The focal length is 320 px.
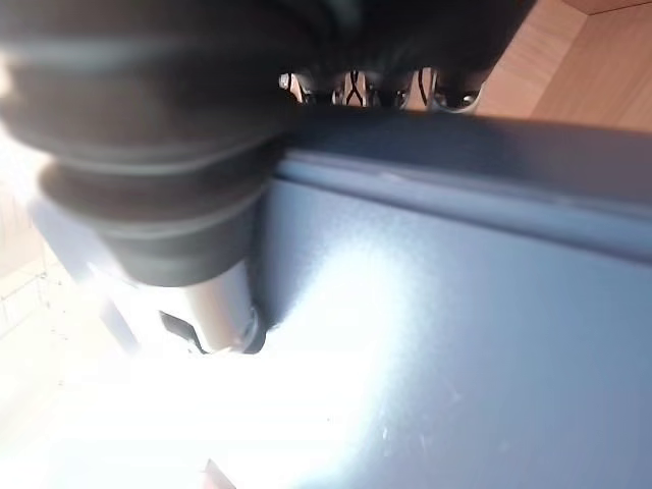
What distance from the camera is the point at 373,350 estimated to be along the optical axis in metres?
0.074

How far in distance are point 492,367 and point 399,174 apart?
0.040 m

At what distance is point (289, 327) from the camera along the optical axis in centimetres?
8.4

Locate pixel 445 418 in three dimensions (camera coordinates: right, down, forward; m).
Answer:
(0.030, 0.035, 0.072)

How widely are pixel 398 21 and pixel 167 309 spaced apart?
8.3cm

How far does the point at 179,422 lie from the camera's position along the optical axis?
0.479 feet

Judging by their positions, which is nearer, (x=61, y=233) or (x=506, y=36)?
(x=506, y=36)

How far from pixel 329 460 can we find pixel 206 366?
0.052 metres

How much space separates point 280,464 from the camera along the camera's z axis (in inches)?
4.71

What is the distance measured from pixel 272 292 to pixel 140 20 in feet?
0.189

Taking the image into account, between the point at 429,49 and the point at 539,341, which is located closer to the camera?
the point at 539,341

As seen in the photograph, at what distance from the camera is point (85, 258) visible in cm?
12.6

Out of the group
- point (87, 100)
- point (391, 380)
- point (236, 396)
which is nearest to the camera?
point (87, 100)

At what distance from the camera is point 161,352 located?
127 mm

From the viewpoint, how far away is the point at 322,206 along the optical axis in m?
0.064

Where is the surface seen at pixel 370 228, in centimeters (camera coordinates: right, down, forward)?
(1.1, -0.6, 6.1)

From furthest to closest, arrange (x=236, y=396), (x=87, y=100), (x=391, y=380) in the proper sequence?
1. (x=236, y=396)
2. (x=391, y=380)
3. (x=87, y=100)

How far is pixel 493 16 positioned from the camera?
7.6cm

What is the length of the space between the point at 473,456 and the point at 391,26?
0.095 metres

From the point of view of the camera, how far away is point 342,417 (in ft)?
0.294

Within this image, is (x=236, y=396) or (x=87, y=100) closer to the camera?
(x=87, y=100)

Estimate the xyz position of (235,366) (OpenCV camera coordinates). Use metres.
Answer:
(-0.024, 0.034, 0.104)

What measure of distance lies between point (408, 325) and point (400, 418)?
0.028 metres
